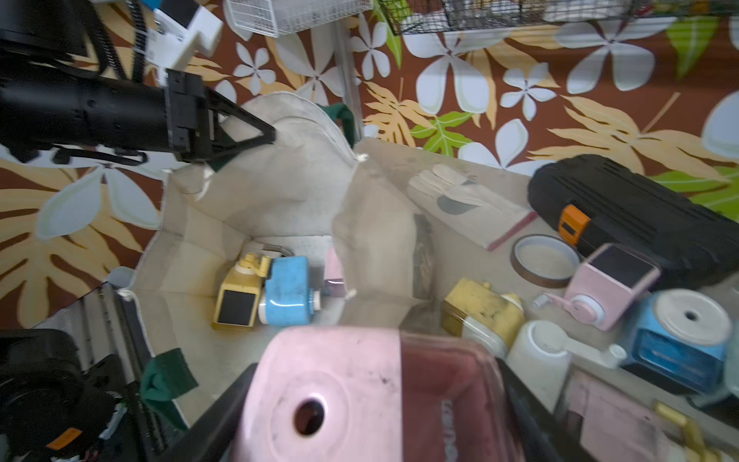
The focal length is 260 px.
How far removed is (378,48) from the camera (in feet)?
2.20

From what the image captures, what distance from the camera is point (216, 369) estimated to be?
0.28m

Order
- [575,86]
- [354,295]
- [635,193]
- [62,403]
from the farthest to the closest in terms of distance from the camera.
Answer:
[575,86]
[635,193]
[62,403]
[354,295]

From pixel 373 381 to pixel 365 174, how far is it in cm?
17.6

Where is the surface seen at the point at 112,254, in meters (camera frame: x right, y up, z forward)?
(-0.513, -0.045, 0.518)

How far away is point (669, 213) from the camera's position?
1.121ft

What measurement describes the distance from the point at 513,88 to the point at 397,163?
29.4cm

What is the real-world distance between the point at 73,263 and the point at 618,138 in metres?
1.00

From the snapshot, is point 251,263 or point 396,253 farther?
point 251,263

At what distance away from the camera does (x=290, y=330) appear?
74 millimetres

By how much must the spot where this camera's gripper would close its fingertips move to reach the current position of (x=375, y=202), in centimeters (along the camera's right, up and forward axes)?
(0.7, 7.5, 15.1)

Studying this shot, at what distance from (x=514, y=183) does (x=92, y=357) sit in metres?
0.81

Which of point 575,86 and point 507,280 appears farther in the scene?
point 575,86

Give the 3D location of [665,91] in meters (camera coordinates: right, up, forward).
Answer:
(0.443, 0.193, 0.384)

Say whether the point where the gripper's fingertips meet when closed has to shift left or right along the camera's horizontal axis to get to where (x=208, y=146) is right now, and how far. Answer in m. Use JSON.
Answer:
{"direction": "left", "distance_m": 0.158}

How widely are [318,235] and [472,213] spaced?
11.38 inches

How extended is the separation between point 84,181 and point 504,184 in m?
0.80

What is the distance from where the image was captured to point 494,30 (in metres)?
0.48

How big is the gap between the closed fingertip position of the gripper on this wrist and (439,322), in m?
0.29

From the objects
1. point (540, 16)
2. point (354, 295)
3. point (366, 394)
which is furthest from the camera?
point (540, 16)

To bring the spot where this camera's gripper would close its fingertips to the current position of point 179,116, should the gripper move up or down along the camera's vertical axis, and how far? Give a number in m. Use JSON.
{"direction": "up", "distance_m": 0.141}

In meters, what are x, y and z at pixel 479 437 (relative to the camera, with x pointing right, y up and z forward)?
(0.027, -0.046, 0.062)

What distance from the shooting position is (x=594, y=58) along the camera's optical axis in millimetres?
416

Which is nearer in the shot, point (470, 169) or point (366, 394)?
point (366, 394)

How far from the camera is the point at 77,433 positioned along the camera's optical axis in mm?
284

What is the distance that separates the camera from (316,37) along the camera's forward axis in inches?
26.57

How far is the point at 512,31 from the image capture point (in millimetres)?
468
